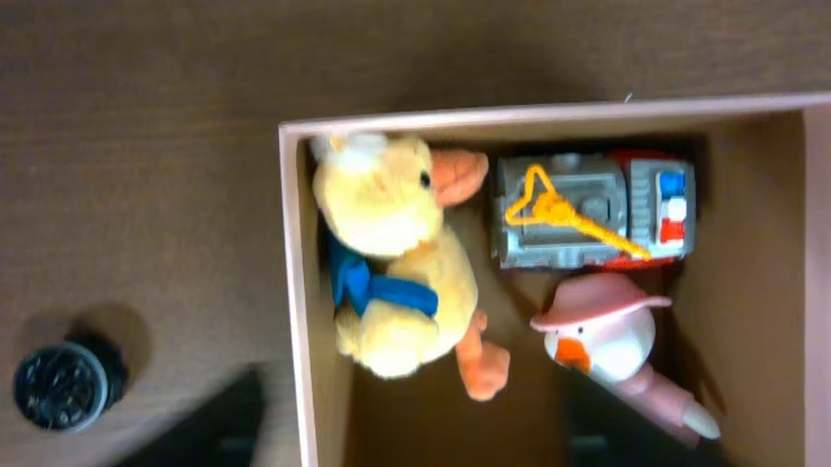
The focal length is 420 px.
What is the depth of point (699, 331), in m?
0.21
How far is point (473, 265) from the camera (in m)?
0.25
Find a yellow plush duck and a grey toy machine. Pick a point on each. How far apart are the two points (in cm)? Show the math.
Yellow plush duck: pixel (387, 183), depth ≈ 15.2 cm
Grey toy machine: pixel (627, 190), depth ≈ 17.3 cm
Offset across the image ≈ 9.8 cm
Depth offset = 17.3 - 15.2 = 2.1 cm
Total distance = √(offset across the image² + depth offset²) = √(9.8² + 2.1²) = 10.0 cm
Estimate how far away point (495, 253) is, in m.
0.24
